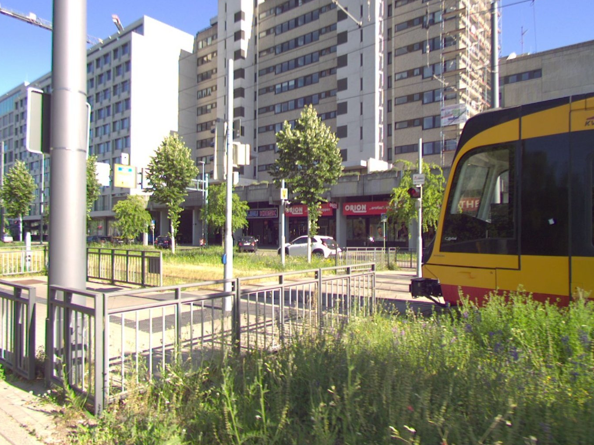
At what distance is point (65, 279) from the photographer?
523 inches

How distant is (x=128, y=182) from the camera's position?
37.4 metres

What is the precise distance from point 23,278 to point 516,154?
560 inches

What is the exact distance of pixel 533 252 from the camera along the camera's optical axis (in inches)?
240

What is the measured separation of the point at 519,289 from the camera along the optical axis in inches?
243

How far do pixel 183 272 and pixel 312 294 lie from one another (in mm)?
6777

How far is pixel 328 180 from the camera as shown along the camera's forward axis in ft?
63.0

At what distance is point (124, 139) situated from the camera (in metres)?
65.4

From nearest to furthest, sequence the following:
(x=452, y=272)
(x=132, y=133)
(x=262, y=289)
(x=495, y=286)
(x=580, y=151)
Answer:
(x=580, y=151) → (x=495, y=286) → (x=452, y=272) → (x=262, y=289) → (x=132, y=133)

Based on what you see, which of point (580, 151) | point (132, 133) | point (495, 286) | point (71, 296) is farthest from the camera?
point (132, 133)

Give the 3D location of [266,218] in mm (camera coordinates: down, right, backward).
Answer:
(-417, -3392, -47301)

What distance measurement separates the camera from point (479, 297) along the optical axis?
21.3 ft

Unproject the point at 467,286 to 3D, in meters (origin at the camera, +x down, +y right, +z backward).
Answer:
(0.93, 2.54, -6.65)

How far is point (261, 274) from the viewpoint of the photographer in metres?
16.6

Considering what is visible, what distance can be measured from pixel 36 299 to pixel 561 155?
1031cm

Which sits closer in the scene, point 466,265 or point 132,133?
point 466,265

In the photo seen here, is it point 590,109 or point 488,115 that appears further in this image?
point 488,115

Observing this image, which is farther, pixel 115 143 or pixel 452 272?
pixel 115 143

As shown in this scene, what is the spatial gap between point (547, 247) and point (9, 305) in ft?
32.0

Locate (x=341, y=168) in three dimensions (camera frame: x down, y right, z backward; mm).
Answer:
(-2338, 1965, -19440)

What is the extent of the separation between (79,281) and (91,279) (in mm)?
332

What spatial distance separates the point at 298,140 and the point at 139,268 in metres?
8.70

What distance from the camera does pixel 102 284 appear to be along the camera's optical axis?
12175 mm
